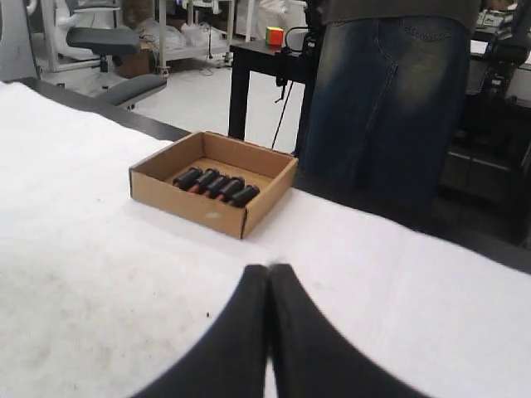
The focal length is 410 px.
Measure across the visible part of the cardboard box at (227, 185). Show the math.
True size ~ 17.0 cm
Opposite edges: (144, 160), (278, 201)
Size in the image = sqrt((278 - 144)**2 + (201 - 160)**2) = 140 px
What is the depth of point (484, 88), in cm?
110.2
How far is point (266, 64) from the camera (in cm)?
137.1
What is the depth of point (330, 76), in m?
1.027
